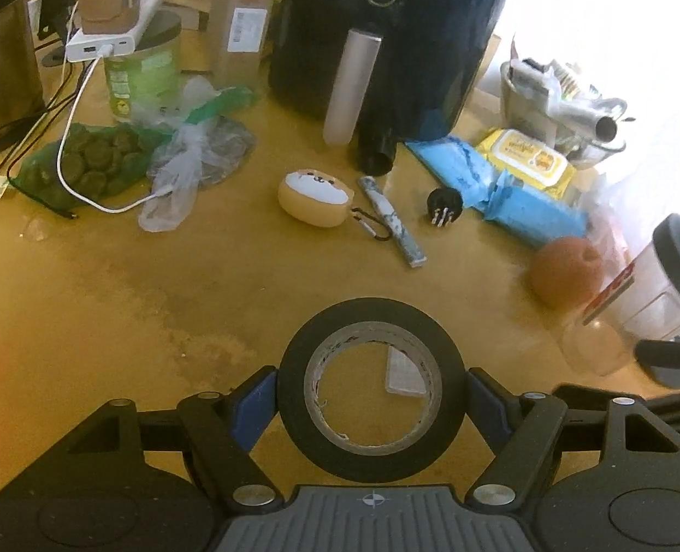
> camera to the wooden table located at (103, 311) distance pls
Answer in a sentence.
The distance between the lens and the wooden table located at (103, 311) is 29.5 cm.
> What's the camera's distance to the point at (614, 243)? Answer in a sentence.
In this image, the depth of the point at (614, 243) is roughly 38.6 cm.
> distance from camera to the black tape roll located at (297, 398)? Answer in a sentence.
Seen from the camera, the black tape roll located at (297, 398) lies at a depth of 13.5 cm.
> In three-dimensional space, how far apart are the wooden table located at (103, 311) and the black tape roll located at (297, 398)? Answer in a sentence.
The direct distance between the wooden table located at (103, 311) and the black tape roll located at (297, 398) works out to 24.3 cm.
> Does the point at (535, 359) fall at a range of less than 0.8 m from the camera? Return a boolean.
True
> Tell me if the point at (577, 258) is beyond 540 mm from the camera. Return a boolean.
False
